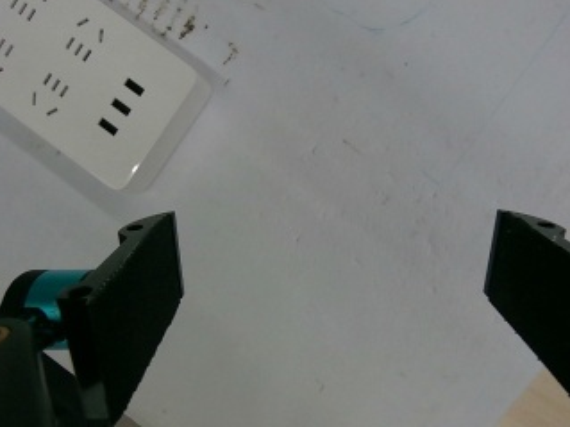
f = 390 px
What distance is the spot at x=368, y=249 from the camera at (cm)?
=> I'd say 24.5cm.
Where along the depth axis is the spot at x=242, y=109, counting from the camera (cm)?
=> I'd estimate 25.0cm.
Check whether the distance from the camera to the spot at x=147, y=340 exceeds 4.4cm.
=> yes
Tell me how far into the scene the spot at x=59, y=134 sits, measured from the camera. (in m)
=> Approximately 0.233m.
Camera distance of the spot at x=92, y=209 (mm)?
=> Its depth is about 263mm.
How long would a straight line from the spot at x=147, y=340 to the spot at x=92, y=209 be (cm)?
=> My estimate is 21.0cm.
